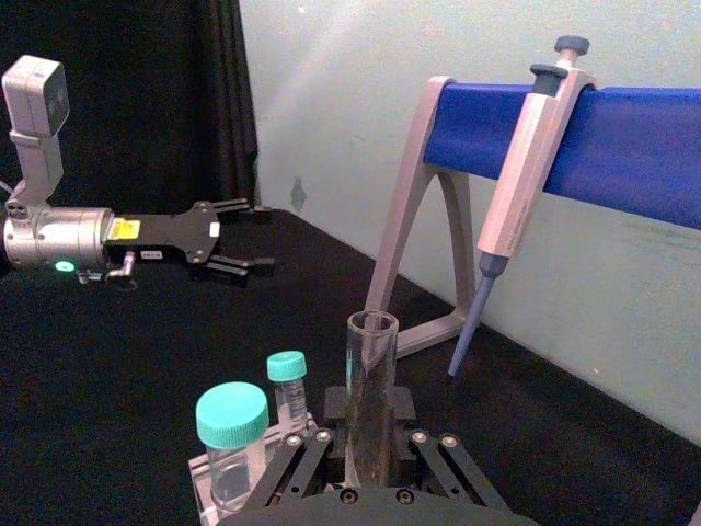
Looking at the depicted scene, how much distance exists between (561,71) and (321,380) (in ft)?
1.056

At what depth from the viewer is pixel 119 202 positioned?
91.0 cm

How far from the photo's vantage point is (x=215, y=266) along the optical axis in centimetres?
38.3

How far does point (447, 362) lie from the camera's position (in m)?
0.449

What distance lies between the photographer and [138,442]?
0.347 m

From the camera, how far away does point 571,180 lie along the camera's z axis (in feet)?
0.873

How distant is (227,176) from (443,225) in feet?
2.030

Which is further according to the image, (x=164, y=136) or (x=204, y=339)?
(x=164, y=136)

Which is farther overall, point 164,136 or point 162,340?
point 164,136

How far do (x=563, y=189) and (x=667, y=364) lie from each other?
20.5 centimetres

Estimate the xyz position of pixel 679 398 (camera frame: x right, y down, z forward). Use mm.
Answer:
(276, 112, 355)

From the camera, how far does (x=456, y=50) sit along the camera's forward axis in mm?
471

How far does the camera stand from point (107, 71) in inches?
32.54

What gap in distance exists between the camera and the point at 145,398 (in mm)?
394

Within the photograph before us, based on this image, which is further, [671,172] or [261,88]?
[261,88]

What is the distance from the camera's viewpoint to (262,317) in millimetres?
529

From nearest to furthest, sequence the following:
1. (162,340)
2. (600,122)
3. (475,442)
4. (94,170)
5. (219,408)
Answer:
(219,408) < (600,122) < (475,442) < (162,340) < (94,170)

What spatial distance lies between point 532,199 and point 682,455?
0.248 metres

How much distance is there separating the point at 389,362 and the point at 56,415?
37.0 centimetres

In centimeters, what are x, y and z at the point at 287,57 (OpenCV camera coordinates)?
(-11.0, -37.7, 78.5)

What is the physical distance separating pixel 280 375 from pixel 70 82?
843 mm

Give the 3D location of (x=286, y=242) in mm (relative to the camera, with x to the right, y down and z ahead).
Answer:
(-107, -36, 758)

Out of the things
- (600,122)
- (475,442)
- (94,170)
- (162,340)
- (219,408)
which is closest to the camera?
(219,408)
